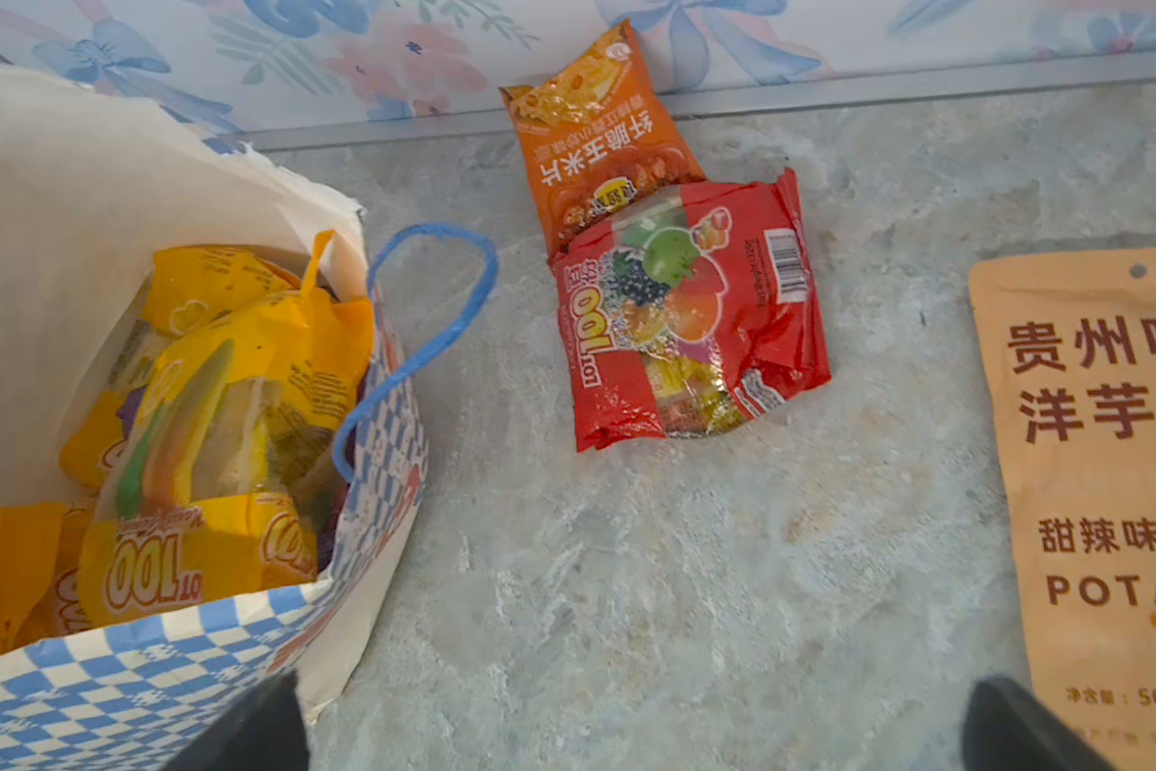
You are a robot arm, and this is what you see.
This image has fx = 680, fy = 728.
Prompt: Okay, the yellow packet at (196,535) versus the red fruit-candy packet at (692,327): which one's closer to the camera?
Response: The yellow packet

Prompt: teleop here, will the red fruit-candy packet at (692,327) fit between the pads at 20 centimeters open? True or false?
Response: True

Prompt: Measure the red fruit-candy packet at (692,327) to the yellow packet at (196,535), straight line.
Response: Approximately 26.6 centimeters

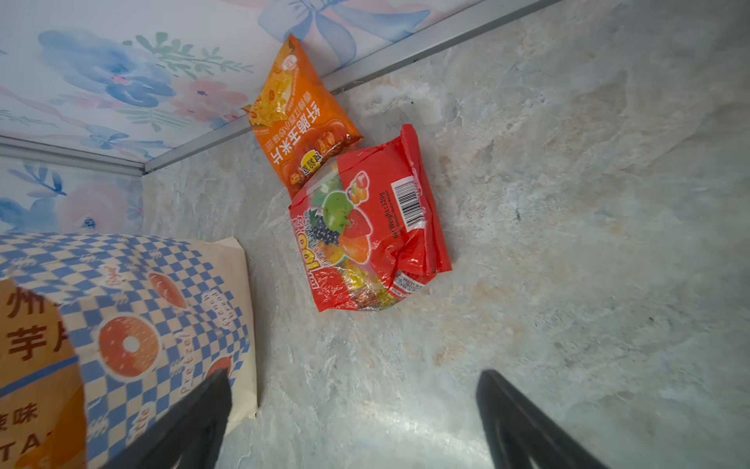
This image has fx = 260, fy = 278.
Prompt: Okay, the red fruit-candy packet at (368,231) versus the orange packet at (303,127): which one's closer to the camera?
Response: The red fruit-candy packet

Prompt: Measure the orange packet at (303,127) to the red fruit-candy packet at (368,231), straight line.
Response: Approximately 14.9 centimeters

